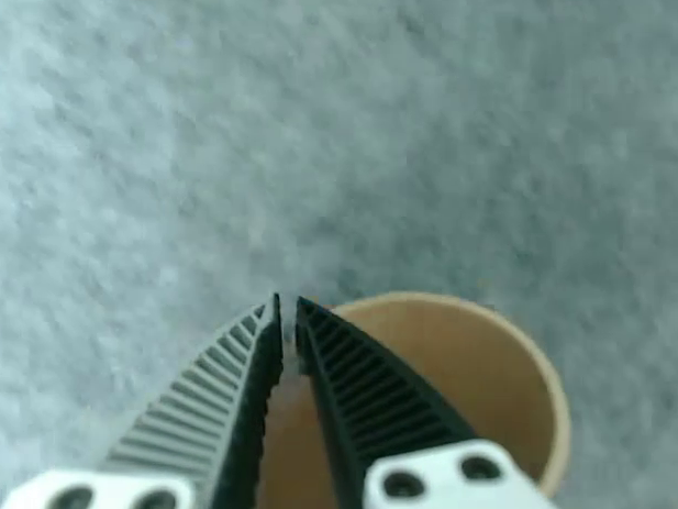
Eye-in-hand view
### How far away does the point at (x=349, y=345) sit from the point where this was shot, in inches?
From the lens, the point at (x=349, y=345) is about 4 inches away.

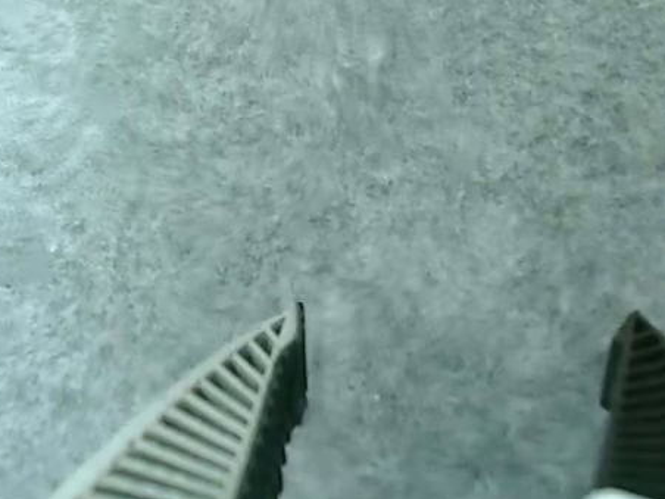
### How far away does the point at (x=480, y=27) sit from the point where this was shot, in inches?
From the lens, the point at (x=480, y=27) is about 8 inches away.

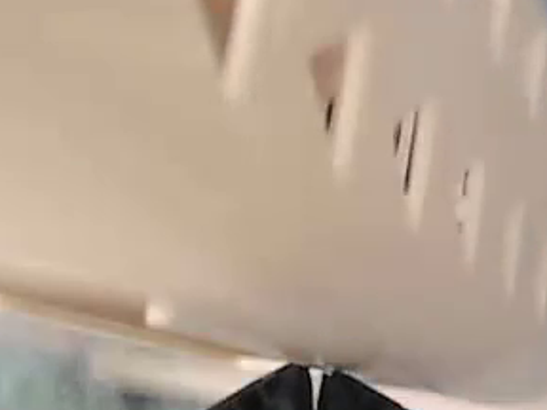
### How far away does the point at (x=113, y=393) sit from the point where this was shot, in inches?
From the lens, the point at (x=113, y=393) is about 9 inches away.

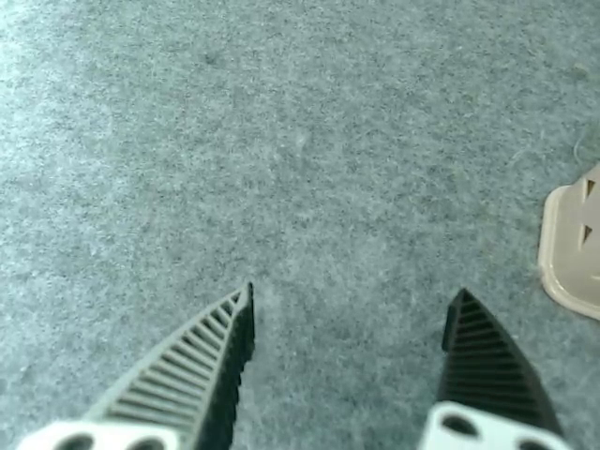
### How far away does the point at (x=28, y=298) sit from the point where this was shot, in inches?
From the lens, the point at (x=28, y=298) is about 6 inches away.

